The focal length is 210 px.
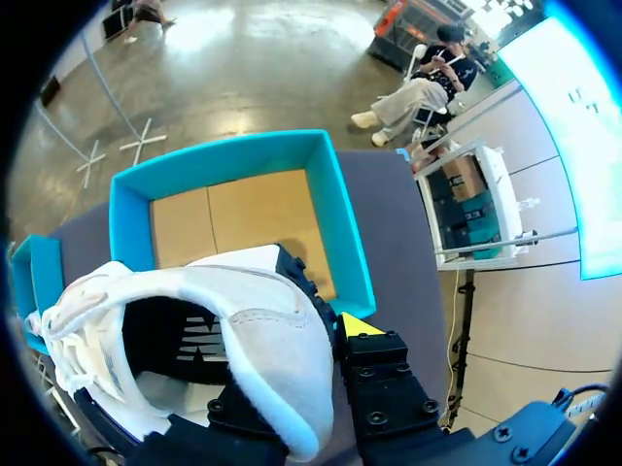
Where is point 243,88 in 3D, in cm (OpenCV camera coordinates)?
(-66.0, -122.3, 124.0)

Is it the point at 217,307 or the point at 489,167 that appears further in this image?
the point at 489,167

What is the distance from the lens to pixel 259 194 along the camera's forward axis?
0.389m

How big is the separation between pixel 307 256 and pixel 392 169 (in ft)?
1.098

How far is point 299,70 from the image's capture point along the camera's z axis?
1.439 metres

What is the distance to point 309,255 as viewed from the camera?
1.330 feet

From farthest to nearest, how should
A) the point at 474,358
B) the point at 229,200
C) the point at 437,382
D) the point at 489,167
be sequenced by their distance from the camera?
the point at 474,358 → the point at 489,167 → the point at 437,382 → the point at 229,200

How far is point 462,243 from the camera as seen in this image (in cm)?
122.8

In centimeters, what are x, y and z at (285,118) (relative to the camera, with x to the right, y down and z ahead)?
(-29.1, -88.7, 131.0)

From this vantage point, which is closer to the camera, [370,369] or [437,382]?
[370,369]

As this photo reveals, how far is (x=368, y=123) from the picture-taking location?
52.48 inches

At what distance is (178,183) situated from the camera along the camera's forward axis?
300 millimetres

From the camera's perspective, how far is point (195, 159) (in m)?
0.256

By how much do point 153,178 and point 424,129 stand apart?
7.119 feet

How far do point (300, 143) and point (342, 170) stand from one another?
172 mm

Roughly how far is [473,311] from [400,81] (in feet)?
9.094

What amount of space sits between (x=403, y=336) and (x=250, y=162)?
1.726 feet

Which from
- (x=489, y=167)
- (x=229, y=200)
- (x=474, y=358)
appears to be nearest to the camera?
(x=229, y=200)

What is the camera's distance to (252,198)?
0.384m

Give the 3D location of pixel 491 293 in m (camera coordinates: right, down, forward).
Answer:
(1.477, 0.487, 1.320)

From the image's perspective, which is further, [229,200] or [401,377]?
[229,200]

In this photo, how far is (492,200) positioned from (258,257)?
1.645m

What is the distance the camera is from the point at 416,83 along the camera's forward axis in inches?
38.33
